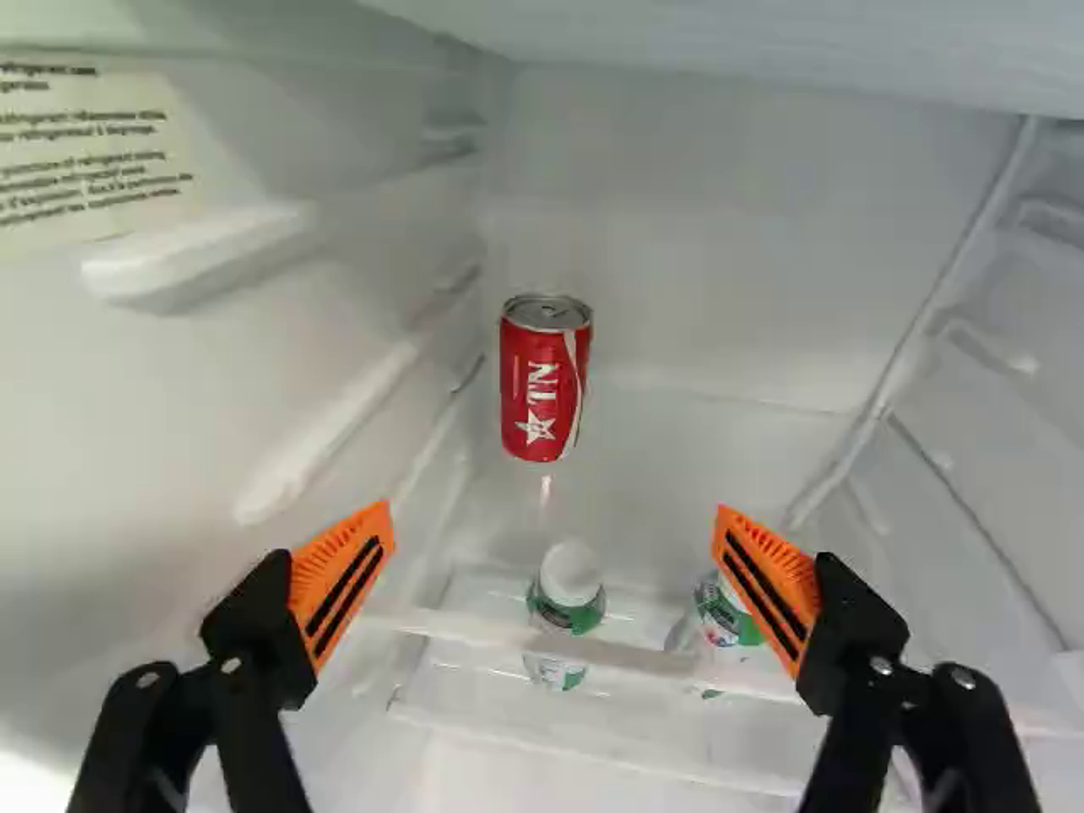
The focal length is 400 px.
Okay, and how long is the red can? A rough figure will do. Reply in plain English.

Approximately 4 inches.

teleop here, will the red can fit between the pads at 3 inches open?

Yes

